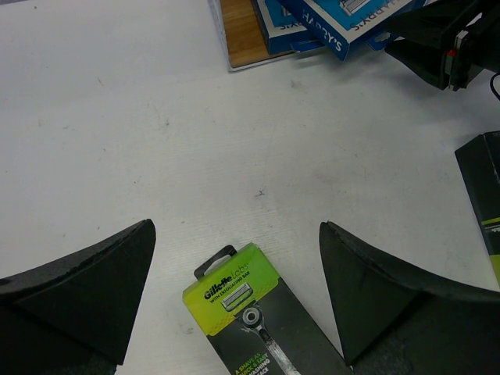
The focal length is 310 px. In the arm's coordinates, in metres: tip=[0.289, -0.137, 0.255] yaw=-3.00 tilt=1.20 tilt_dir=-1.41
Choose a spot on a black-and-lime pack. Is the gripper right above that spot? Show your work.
Black-and-lime pack: at (258, 326)
Going straight down, the gripper lands at: (252, 262)
Gap right in the picture ≈ 0.006 m
Gap up in the picture ≈ -0.063 m
Picture right, in the arm's axes = (cos(yaw), sin(yaw)) = (cos(-3.00), sin(-3.00)) = (-0.990, -0.141)
Picture up, in the arm's axes = (-sin(yaw), cos(yaw)) = (0.141, -0.990)
Move = gap right * picture right + gap up * picture up = 0.006 * (-0.990, -0.141) + (-0.063) * (0.141, -0.990) = (-0.015, 0.062) m
Goal = tip + move = (0.289, -0.137) + (-0.015, 0.062) = (0.274, -0.075) m
Length of the move = sqrt((-0.015)^2 + 0.062^2) = 0.064 m
Lined up (within 0.02 m)? 0.064 >= 0.02, so no
